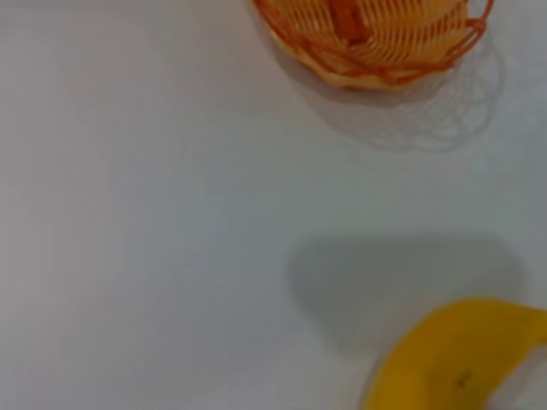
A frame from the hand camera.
d(the surface at (235,269), the surface at (104,266)): 2.3 inches.
depth reading for the surface at (455,113): 10.7 inches.
distance camera to the surface at (216,49): 11.0 inches.
